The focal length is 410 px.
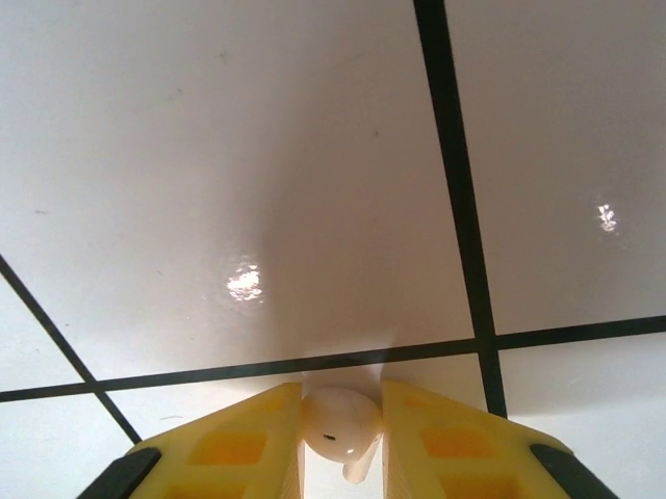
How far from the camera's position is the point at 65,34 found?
6.4 centimetres

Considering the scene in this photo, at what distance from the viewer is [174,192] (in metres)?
0.08

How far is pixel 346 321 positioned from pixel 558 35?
0.06m

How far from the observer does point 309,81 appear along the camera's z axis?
0.06 meters

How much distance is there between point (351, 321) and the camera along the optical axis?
0.08m

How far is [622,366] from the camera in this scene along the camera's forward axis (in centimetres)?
7.9

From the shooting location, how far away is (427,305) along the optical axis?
0.08m

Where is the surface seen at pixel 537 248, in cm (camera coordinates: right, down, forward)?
(3.5, -0.1, 7.0)

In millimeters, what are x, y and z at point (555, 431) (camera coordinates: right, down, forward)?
(50, 40, 91)

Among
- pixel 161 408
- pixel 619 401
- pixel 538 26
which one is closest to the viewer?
pixel 538 26

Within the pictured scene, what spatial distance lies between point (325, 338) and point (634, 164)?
0.06m

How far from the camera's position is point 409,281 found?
7.7 centimetres

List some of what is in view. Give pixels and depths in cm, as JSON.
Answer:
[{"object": "small cream earbud", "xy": [335, 422], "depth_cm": 8.7}]

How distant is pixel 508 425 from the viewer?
0.223 feet

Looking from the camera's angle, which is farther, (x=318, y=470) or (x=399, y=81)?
(x=318, y=470)

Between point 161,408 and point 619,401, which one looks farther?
point 161,408

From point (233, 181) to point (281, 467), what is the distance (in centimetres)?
4.7

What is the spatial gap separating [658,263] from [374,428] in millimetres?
62
